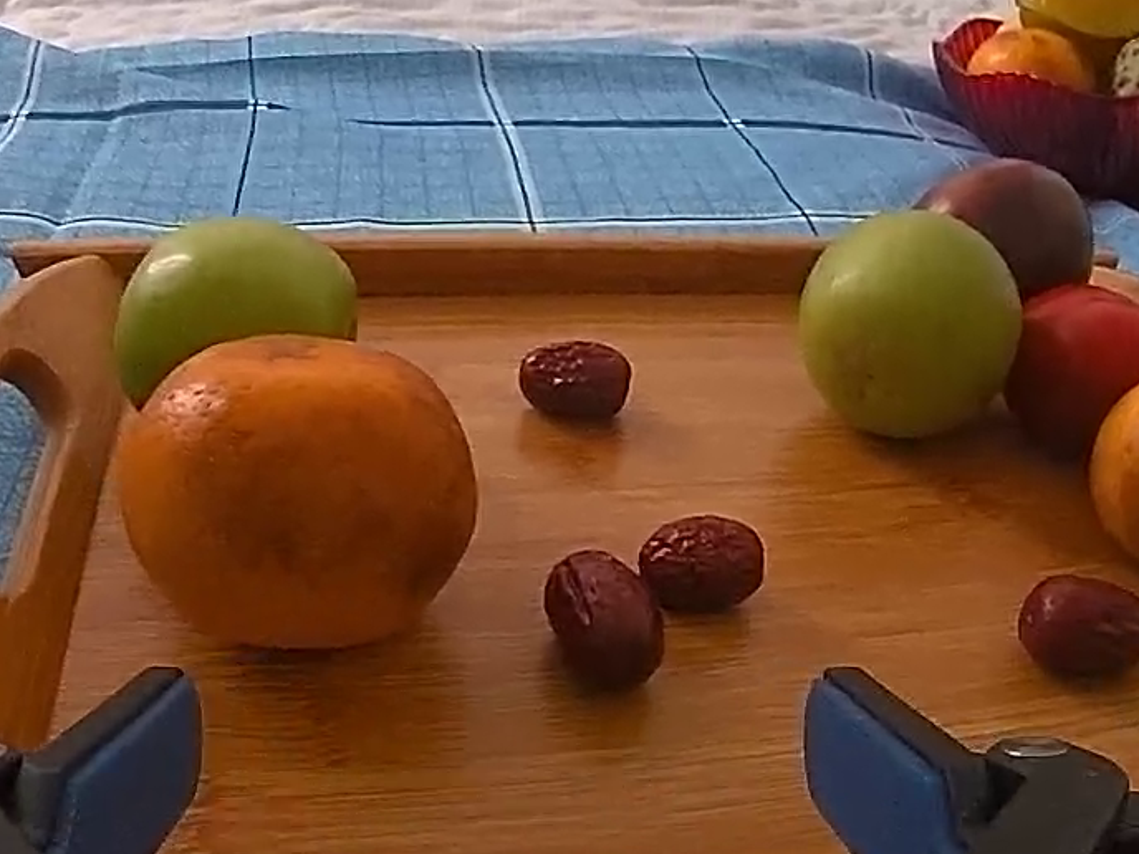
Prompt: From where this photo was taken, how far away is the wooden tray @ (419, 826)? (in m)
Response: In camera coordinates, the wooden tray @ (419, 826) has a depth of 0.204 metres.

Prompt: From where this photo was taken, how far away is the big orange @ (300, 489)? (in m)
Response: In camera coordinates, the big orange @ (300, 489) has a depth of 0.205 metres.

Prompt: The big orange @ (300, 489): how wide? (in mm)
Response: A gripper closing on the big orange @ (300, 489) needs an opening of about 65 millimetres.

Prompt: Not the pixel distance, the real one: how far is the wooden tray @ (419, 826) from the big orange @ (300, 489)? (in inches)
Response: The real-world distance between the wooden tray @ (419, 826) and the big orange @ (300, 489) is approximately 2.4 inches.

